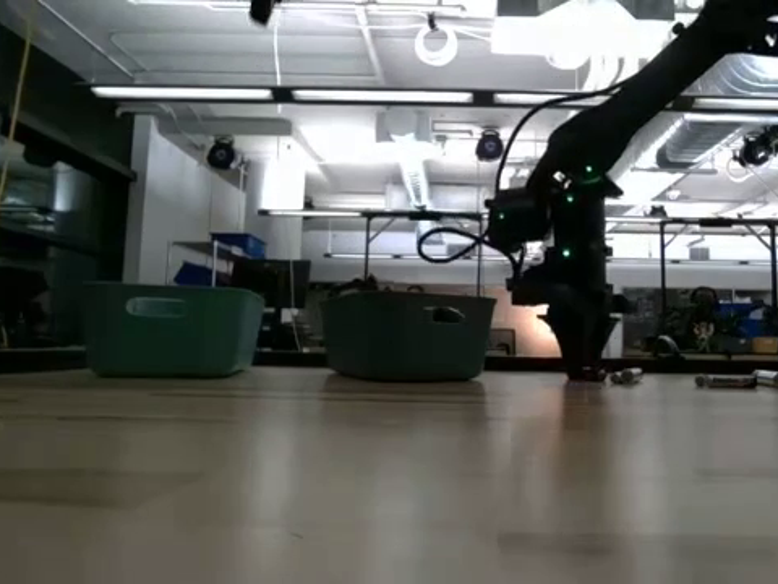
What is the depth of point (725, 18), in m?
0.504
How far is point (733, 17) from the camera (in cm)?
50.0
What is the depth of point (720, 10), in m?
0.508
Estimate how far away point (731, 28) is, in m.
0.500
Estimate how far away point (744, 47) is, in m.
0.536
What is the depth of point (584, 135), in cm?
56.4
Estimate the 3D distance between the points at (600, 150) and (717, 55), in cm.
14.4
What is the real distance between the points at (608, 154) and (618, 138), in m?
0.020
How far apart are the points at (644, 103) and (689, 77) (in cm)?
5.1
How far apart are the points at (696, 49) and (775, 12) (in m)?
0.072
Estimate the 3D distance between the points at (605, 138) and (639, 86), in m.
0.062
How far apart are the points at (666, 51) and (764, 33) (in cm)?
10.0
